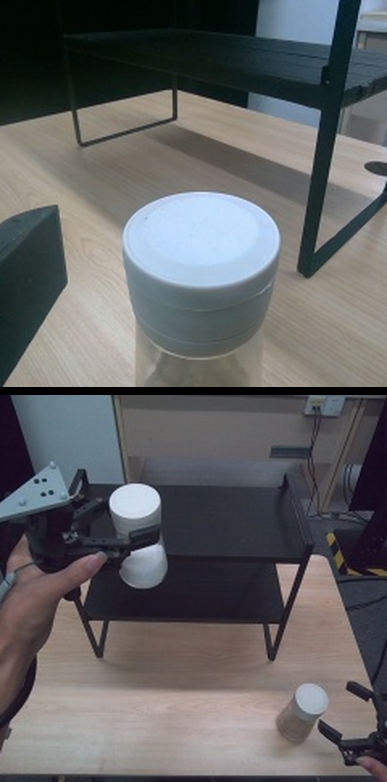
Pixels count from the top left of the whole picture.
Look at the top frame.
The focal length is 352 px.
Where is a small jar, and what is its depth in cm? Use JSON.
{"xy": [200, 273], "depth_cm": 12.0}
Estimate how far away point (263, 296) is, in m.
0.130
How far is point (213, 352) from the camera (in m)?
0.134
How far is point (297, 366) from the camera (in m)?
0.252
